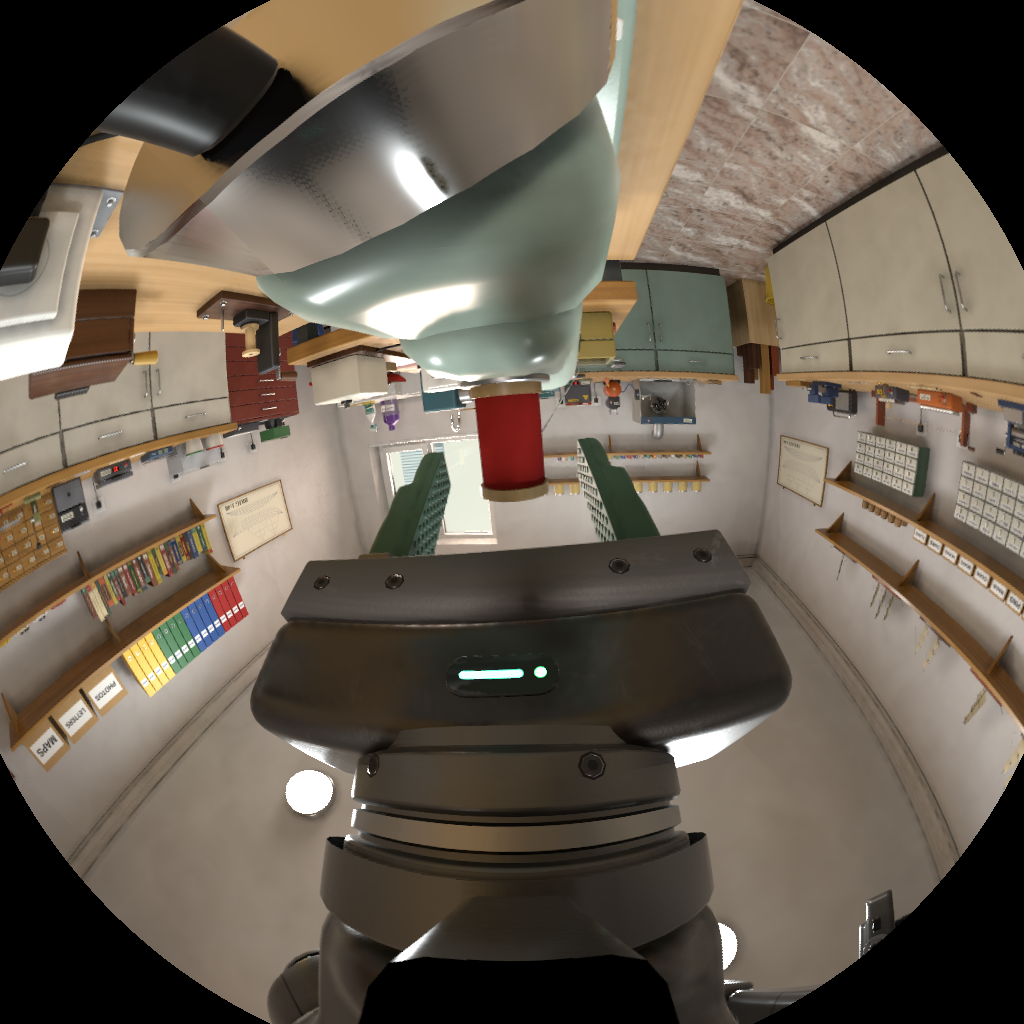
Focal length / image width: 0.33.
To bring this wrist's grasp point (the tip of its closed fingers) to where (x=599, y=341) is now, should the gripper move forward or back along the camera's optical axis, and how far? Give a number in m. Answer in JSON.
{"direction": "forward", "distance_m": 0.417}

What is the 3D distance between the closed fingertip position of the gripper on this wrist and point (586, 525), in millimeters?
3039

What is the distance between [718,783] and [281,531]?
11.260 ft

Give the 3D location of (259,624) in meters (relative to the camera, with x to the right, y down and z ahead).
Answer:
(-2.012, 0.897, 2.097)

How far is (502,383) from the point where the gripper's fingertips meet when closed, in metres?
0.043

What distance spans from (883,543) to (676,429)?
1.945 m

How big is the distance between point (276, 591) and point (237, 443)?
1246 millimetres

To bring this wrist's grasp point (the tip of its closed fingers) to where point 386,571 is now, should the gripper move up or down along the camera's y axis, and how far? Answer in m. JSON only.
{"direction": "down", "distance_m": 0.038}

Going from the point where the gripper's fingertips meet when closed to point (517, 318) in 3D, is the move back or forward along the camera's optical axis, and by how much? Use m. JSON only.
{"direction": "back", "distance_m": 0.073}

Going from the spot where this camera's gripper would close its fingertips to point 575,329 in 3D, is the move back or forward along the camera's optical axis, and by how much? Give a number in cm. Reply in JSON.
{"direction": "back", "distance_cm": 5.5}

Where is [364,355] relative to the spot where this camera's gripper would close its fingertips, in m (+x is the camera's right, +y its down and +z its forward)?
(-0.338, -0.335, 0.514)

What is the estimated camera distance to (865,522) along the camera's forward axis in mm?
1312

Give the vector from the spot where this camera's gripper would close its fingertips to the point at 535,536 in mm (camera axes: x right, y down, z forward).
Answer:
(224, 257, 3080)

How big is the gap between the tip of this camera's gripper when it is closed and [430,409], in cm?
106.8

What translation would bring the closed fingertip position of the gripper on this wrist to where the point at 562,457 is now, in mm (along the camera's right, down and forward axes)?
(444, -456, 2793)

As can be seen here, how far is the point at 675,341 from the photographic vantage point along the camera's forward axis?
6.398 ft

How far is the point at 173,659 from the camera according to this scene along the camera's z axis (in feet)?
3.637

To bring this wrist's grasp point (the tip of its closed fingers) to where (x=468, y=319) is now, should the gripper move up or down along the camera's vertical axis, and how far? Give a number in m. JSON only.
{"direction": "up", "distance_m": 0.030}

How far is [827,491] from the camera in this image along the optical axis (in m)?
1.724

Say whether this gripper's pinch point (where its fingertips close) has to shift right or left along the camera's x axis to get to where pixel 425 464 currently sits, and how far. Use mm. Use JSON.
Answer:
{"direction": "left", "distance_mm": 38}
